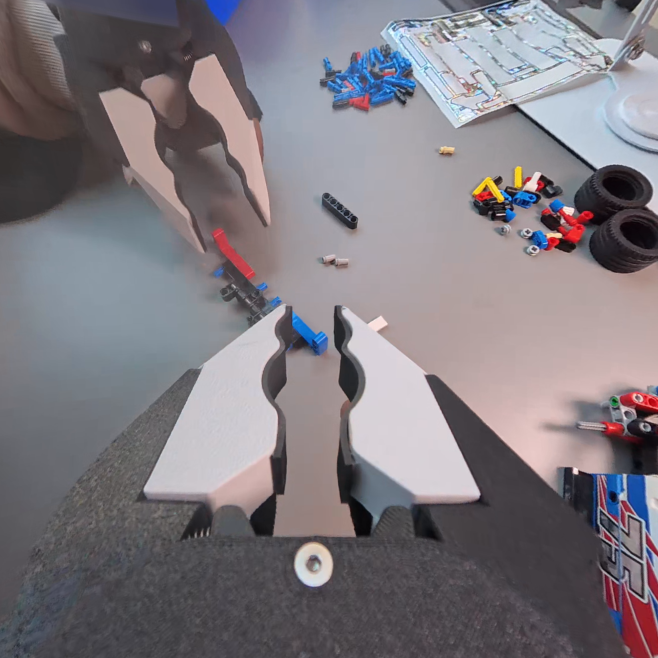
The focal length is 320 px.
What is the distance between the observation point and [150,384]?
211mm

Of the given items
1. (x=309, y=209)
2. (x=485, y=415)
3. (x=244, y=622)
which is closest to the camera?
(x=244, y=622)

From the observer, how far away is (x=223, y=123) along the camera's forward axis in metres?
0.20

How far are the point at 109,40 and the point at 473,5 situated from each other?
42.3 centimetres

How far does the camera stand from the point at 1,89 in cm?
23.8

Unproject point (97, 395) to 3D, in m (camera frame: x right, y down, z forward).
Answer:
(-0.155, 0.044, 0.207)

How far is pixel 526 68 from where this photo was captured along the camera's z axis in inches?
13.53

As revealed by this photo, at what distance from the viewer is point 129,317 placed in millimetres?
230

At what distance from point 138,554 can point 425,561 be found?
47 millimetres

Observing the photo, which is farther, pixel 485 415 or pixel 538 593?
pixel 485 415

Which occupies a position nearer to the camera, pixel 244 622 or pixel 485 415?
pixel 244 622

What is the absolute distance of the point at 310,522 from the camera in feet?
0.60

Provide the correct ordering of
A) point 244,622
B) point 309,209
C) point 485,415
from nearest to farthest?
point 244,622, point 485,415, point 309,209

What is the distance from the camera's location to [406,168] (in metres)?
0.29

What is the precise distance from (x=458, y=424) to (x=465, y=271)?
0.652ft

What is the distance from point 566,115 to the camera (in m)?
0.32

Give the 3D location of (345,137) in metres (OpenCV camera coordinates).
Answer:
(0.015, -0.179, 0.308)

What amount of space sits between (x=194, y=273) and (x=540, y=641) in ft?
0.84

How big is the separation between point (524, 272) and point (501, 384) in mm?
94

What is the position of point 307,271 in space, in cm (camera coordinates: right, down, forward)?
(-1.7, -4.4, 24.9)

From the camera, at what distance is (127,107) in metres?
0.19

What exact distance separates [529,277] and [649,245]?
0.09 meters
